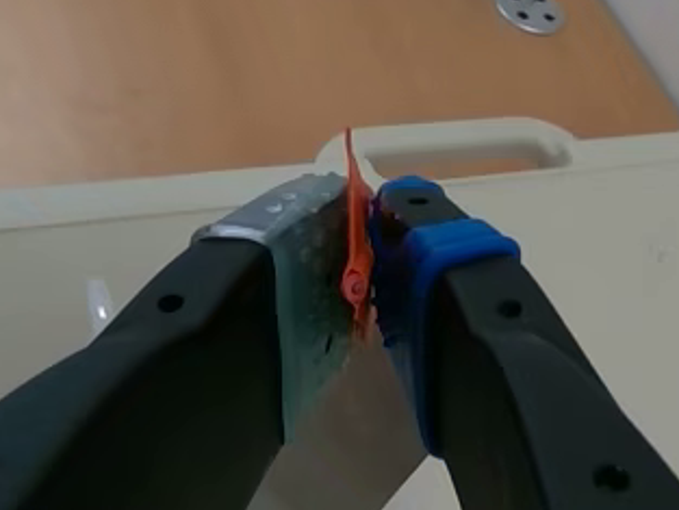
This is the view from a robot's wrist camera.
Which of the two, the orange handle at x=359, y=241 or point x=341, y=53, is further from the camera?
point x=341, y=53
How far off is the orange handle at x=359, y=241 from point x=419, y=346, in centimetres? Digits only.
2.6
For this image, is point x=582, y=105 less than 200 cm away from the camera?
Yes.
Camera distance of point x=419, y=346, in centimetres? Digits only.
10.4
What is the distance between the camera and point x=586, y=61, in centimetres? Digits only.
79.7
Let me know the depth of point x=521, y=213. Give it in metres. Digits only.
0.366
